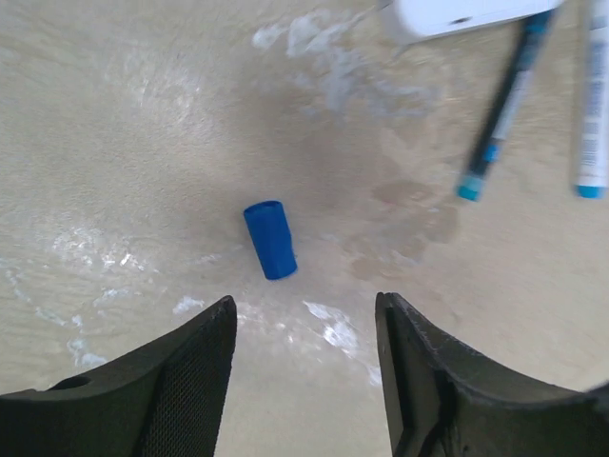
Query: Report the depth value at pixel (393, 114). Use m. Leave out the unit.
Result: 0.174
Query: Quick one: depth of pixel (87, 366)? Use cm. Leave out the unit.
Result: 18.6
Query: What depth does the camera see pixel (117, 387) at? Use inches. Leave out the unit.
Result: 2.8
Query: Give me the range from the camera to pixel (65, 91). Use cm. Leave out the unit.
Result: 15.6
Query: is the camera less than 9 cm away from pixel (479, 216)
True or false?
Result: False
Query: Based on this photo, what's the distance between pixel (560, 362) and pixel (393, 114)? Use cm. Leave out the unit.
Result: 17.8
